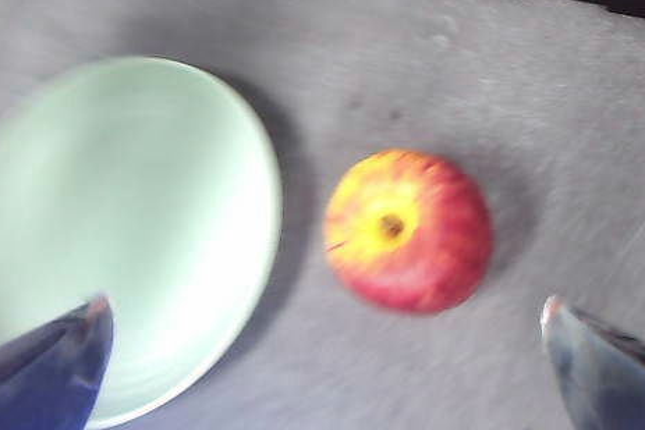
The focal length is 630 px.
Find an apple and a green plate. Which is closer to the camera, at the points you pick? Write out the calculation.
Apple: at (408, 230), depth ≈ 24.9 cm
Green plate: at (106, 230), depth ≈ 36.1 cm
Depths: 24.9 < 36.1
Answer: apple
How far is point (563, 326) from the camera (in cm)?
12.3
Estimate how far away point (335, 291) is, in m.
0.315
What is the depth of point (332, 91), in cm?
34.6
